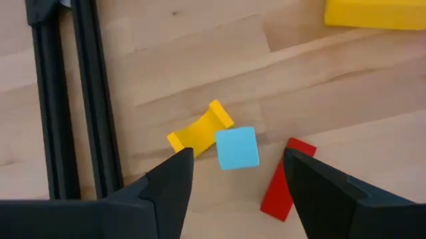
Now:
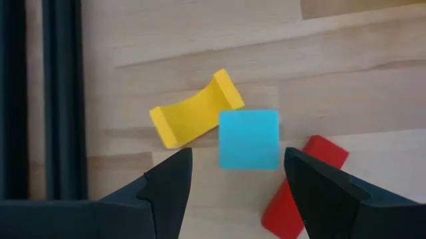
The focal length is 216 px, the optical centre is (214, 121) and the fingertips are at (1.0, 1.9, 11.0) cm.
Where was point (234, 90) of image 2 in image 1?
[225, 114]
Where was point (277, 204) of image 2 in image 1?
[269, 192]
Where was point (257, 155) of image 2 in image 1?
[243, 158]
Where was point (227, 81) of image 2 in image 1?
[219, 108]
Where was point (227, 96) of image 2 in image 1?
[221, 118]
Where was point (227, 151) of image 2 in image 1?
[225, 158]
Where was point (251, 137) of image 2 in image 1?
[237, 147]
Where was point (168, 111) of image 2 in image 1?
[180, 135]
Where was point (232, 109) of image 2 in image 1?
[225, 128]
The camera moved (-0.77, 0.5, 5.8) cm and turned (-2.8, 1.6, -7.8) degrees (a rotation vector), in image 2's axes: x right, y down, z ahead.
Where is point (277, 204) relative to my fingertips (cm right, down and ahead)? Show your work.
Match in image 1: (269, 192)
Lens distortion: small
Without the rotation = (269, 192) rotated by (2.8, -1.6, 7.8) degrees = (253, 186)
Parallax in x = 253 - 277 = -24 px
Pixels from centre = 253 - 214 = 39 px
Depth = (focal length * move right - pixels from centre * move ahead) / parallax = (216 * (-0.77) - 39 * 5.8) / (-24) = (-166.32 - 226.2) / (-24) = -392.52 / (-24) = 16.4 cm
Right of the camera = (x - centre x) * depth / focal length = (277 - 214) * 16.4 / 216 = 4.8 cm
Down from the camera = (y - centre y) * depth / focal length = (204 - 121) * 16.4 / 216 = 6.3 cm
Offset = (right, down, depth) - fingertips = (4.8, 6.3, 16.4) - (1.0, 1.9, 11.0) = (3.8, 4.4, 5.4) cm
Between the fingers? no
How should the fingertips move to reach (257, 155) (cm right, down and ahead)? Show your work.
Match in image 1: (243, 158)
Lens distortion: small
Without the rotation = (243, 158) rotated by (2.8, -1.6, 7.8) degrees = (232, 150)
Parallax in x = 232 - 257 = -25 px
Pixels from centre = 232 - 214 = 18 px
Depth = (focal length * move right - pixels from centre * move ahead) / parallax = (216 * (-0.77) - 18 * 5.8) / (-25) = (-166.32 - 104.4) / (-25) = -270.72 / (-25) = 10.8 cm
Right of the camera = (x - centre x) * depth / focal length = (257 - 214) * 10.8 / 216 = 2.2 cm
Down from the camera = (y - centre y) * depth / focal length = (155 - 121) * 10.8 / 216 = 1.7 cm
Offset = (right, down, depth) - fingertips = (2.2, 1.7, 10.8) - (1.0, 1.9, 11.0) = (1.2, -0.2, -0.2) cm
Between the fingers? yes
